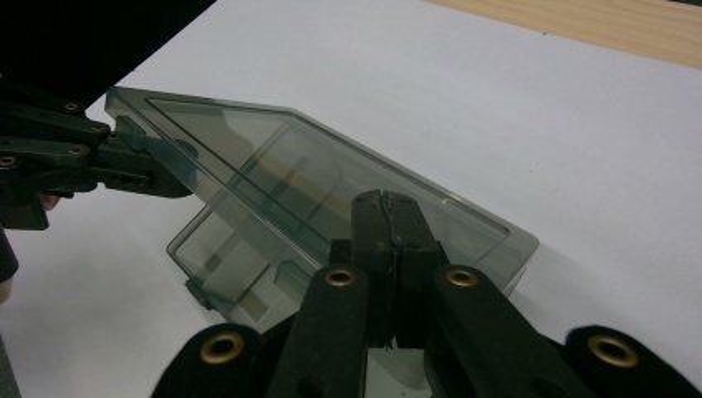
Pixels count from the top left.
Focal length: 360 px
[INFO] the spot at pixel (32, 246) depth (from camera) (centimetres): 35.0
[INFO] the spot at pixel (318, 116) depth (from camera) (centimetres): 33.3
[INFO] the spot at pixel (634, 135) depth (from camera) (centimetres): 24.7
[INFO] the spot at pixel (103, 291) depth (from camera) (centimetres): 30.0
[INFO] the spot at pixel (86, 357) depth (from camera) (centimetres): 27.4
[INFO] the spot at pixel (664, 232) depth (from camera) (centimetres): 21.3
